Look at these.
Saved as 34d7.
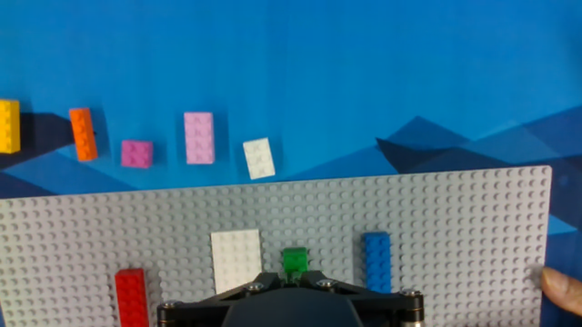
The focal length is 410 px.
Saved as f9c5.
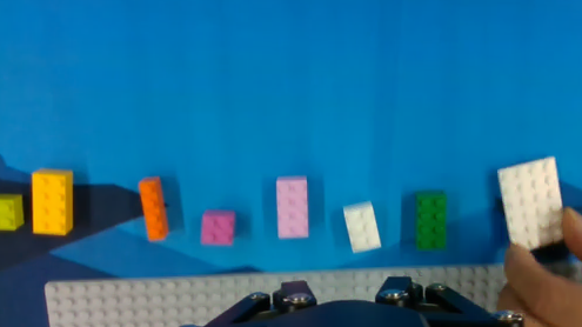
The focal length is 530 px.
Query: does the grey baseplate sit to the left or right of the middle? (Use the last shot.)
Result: Left.
